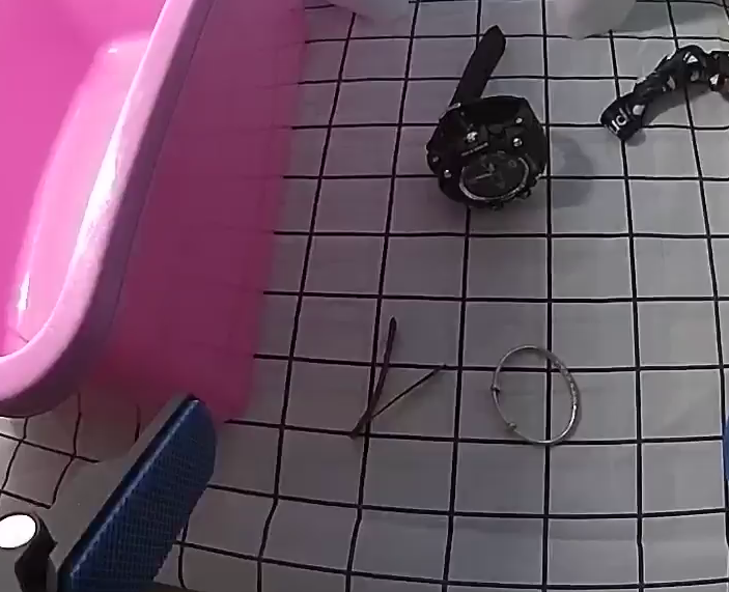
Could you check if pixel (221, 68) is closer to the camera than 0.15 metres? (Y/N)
N

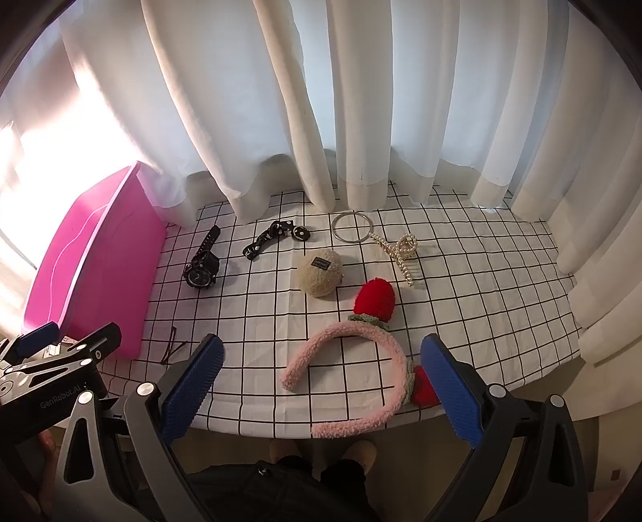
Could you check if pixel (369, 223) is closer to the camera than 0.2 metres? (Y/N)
N

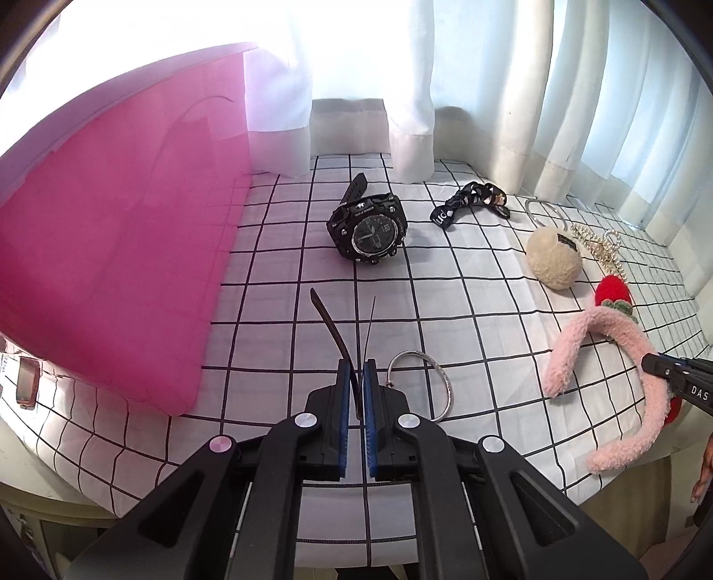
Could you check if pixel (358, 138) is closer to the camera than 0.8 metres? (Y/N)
Y

